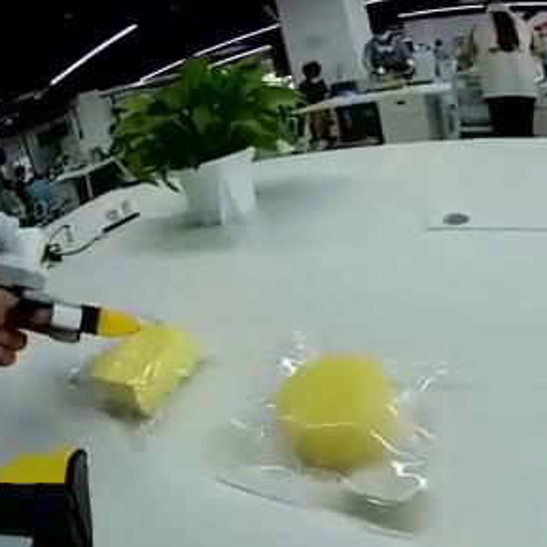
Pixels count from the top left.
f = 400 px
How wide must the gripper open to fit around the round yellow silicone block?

2.9 inches

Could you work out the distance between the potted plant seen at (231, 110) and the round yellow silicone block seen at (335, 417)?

23.9 inches

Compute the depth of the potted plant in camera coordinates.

26.3 inches

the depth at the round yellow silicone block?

9.4 inches

